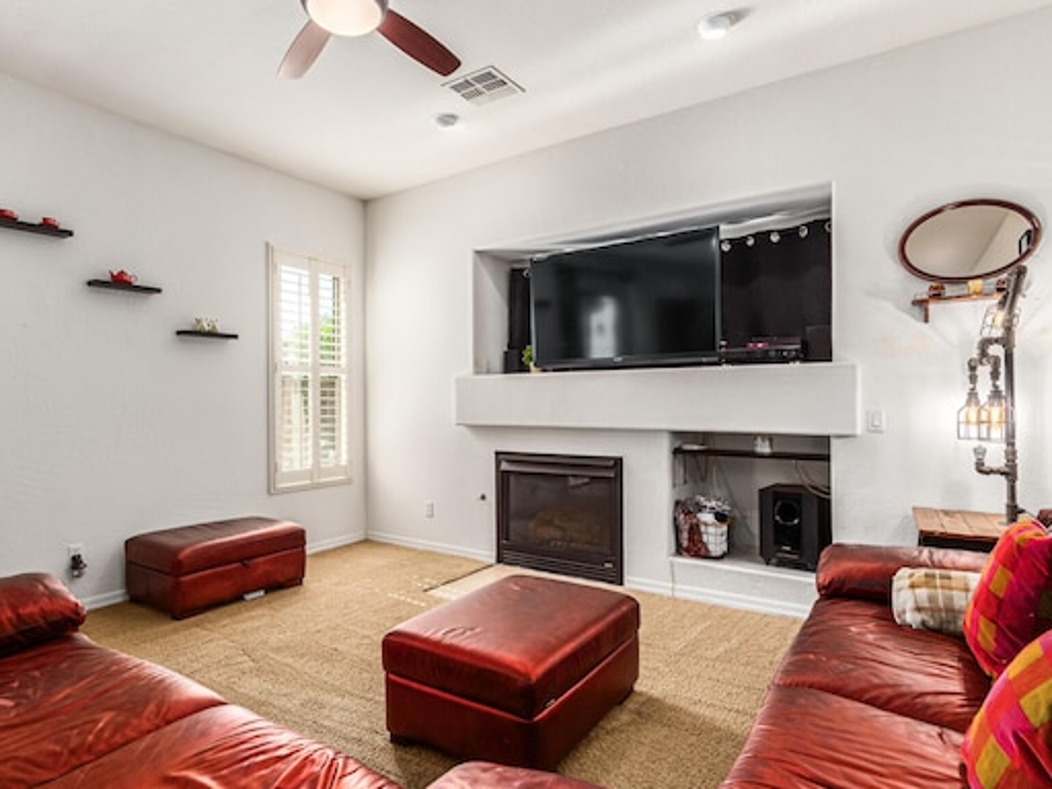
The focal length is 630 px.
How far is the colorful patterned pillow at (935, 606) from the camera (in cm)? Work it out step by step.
Opposite edges: (891, 583), (978, 583)
Actual size ≈ 27.7 cm
Size in the image = 978 − 891 = 87 px
Depth = focal length × actual size ÷ size in the image = 630 × 27.7 ÷ 87 = 200.6 cm
